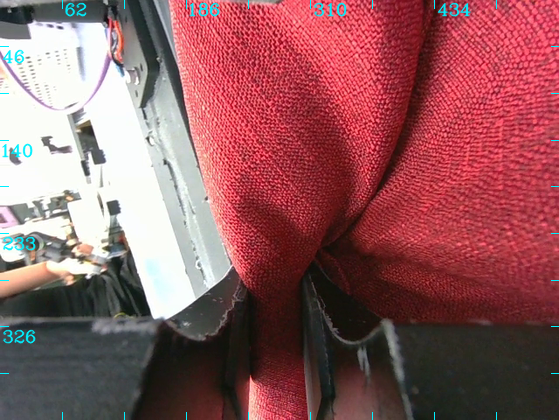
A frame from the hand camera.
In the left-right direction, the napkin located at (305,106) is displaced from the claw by 0.8 centimetres right.
